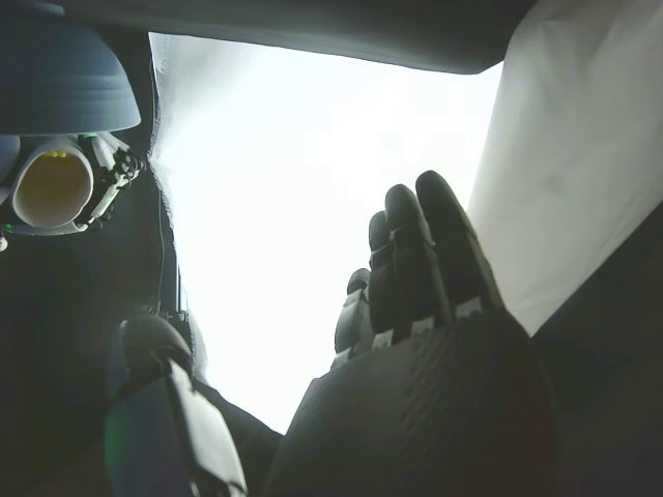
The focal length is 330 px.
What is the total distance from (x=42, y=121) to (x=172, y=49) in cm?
29.8

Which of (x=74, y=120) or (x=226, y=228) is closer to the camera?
(x=74, y=120)

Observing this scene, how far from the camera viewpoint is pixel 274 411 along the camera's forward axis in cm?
69.0

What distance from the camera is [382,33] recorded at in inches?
7.80

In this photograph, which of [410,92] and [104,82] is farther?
[410,92]

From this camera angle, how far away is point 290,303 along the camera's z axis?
513mm

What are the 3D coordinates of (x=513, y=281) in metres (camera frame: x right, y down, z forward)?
(0.150, 0.027, 0.303)

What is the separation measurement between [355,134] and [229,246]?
0.285 m

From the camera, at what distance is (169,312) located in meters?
0.575

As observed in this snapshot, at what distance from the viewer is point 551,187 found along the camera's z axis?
0.846ft

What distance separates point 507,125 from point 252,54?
0.286 m

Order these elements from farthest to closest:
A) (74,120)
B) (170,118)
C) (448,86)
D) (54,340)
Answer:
(54,340), (170,118), (448,86), (74,120)

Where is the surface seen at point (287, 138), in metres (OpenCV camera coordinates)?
(-0.077, -0.135, 0.383)

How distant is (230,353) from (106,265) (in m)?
0.284

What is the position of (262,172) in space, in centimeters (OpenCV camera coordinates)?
(-11.6, -10.3, 42.0)

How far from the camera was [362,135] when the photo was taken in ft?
1.108

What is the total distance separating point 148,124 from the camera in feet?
1.558

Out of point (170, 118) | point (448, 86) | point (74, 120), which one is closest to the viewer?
point (74, 120)

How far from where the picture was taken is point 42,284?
0.566 m

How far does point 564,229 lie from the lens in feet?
0.889

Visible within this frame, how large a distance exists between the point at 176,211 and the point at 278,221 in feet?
0.636

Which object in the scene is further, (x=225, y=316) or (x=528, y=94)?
(x=225, y=316)

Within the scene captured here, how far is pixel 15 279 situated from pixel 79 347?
194mm
